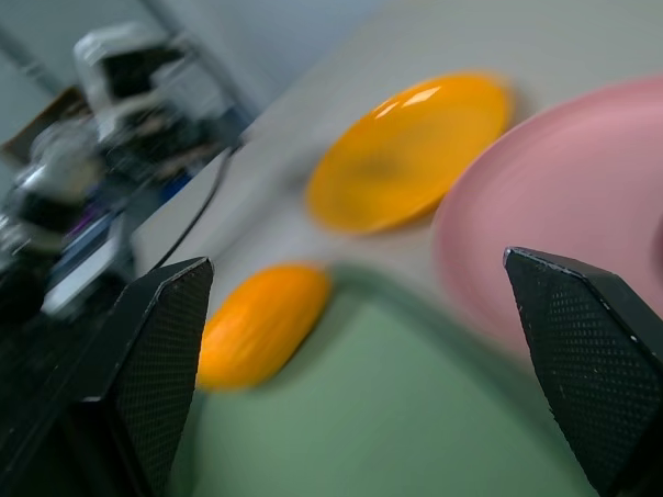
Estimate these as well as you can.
Input: Compute the depth of the spot at pixel [202, 312] in camera coordinates.
Output: approximately 3.6 inches
Input: Depth ordering question: the spot at pixel [537, 304] in front of the spot at pixel [186, 145] relative to the camera? Answer yes or no.
Output: yes
Input: What depth does the camera see the spot at pixel [93, 125] at?
Output: approximately 15.8 inches
Input: What's the depth to the spot at pixel [251, 243]?
Output: approximately 18.5 inches
Input: Give me the direct distance from the spot at pixel [537, 304] to the spot at pixel [581, 442].
Output: approximately 1.0 inches
Input: Work out which of the spot at pixel [581, 442] and the spot at pixel [311, 339] is closer to the camera.
Output: the spot at pixel [581, 442]
